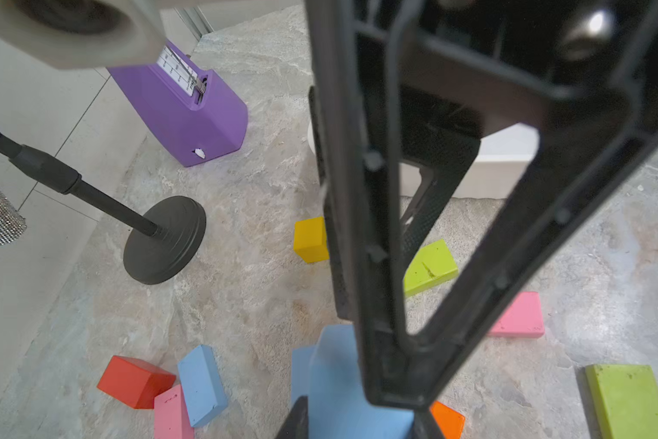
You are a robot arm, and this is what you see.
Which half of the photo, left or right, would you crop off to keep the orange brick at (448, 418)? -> left
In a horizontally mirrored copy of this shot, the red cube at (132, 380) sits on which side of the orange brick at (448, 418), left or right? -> right
